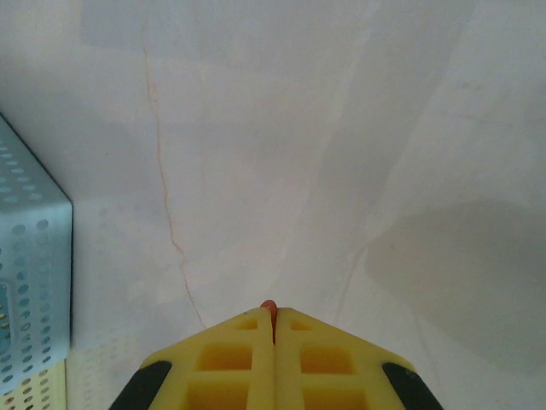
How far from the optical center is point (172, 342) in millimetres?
198

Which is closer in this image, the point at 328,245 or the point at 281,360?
the point at 281,360

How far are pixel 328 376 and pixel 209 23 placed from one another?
0.127 meters

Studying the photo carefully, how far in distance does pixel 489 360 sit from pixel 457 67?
0.073 metres

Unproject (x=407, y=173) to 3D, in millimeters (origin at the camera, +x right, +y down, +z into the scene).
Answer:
(37, -8, 90)

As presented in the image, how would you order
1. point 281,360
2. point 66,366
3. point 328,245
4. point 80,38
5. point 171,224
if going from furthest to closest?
point 66,366 → point 80,38 → point 171,224 → point 328,245 → point 281,360

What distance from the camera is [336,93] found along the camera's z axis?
10.0 cm

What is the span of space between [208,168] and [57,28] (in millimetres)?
177

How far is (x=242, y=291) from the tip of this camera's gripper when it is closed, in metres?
0.053

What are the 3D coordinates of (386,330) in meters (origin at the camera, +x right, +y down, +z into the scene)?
(0.036, 0.039, 0.103)

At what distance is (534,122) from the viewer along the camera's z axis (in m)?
0.071

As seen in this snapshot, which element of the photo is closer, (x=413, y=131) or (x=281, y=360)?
(x=281, y=360)

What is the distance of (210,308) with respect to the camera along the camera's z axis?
0.539ft

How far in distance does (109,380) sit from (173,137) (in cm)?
24.5

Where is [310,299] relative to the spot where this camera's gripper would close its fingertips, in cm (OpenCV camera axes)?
(1.3, 0.0, 2.7)

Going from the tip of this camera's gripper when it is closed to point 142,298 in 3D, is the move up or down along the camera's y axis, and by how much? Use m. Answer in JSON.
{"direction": "down", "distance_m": 0.026}

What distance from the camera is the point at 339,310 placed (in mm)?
113

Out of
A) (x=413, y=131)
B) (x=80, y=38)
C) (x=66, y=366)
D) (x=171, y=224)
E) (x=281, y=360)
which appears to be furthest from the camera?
(x=66, y=366)

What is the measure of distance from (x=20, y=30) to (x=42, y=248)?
0.183m

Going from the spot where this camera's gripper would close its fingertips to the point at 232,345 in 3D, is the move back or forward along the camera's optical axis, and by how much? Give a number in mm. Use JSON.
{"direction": "back", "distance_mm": 22}

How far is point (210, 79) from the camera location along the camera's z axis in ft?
0.441

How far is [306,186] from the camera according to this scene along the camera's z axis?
113 mm

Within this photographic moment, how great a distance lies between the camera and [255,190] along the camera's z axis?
0.129 metres

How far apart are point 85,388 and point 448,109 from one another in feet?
1.348

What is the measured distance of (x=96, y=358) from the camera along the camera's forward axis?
30.1 centimetres

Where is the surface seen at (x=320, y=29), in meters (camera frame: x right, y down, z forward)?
(0.015, -0.052, 0.099)

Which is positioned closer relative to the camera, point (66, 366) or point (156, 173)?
point (156, 173)
